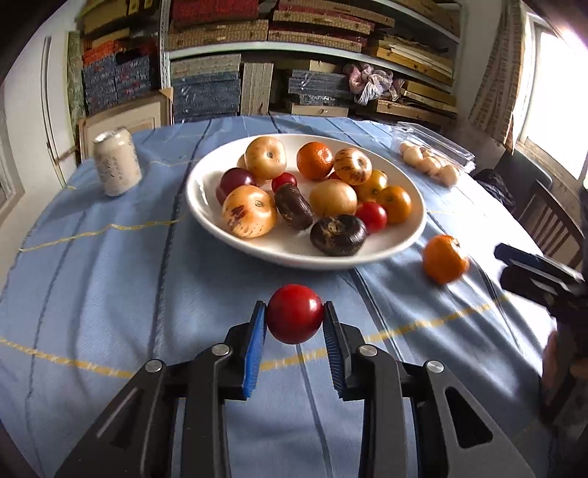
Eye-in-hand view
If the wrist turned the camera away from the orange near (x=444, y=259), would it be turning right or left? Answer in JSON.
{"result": "left"}
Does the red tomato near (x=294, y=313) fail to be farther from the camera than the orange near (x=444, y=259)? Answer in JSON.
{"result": "yes"}
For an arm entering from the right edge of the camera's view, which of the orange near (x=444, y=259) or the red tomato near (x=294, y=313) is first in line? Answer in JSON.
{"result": "the orange"}
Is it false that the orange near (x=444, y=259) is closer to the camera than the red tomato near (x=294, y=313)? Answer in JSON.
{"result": "yes"}
